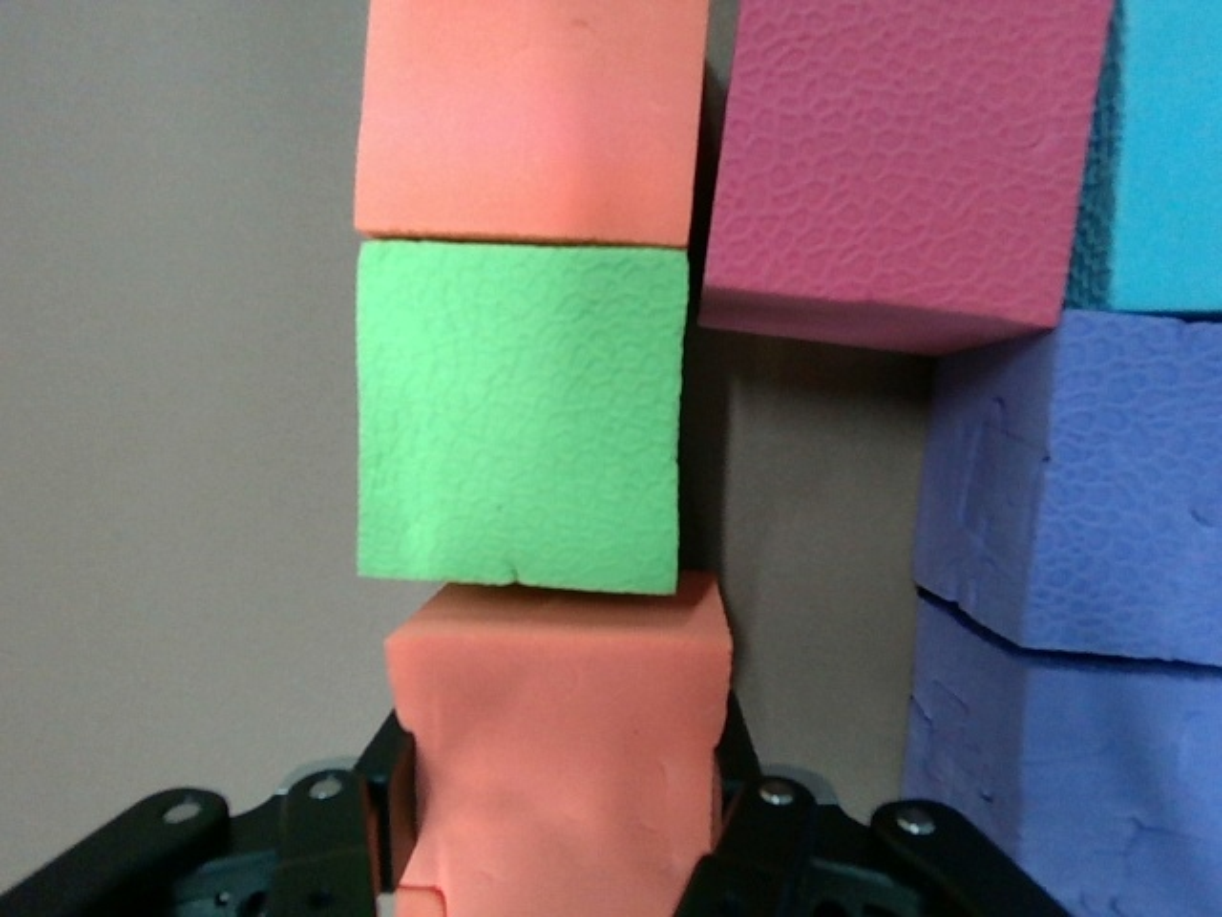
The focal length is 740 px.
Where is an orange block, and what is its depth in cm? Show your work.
Location: (524, 119)
Endpoints: (364, 112), (698, 124)
Apparent size = sqrt((698 - 364)^2 + (124 - 112)^2) = 334 px
True size: about 5.8 cm
Depth = focal length * true size / apparent size = 740 * 5.8 / 334 = 12.9 cm
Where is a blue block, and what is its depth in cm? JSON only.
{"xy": [1148, 247], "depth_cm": 12.2}
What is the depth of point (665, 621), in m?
0.136
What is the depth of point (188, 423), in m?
0.196
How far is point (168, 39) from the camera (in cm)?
19.0
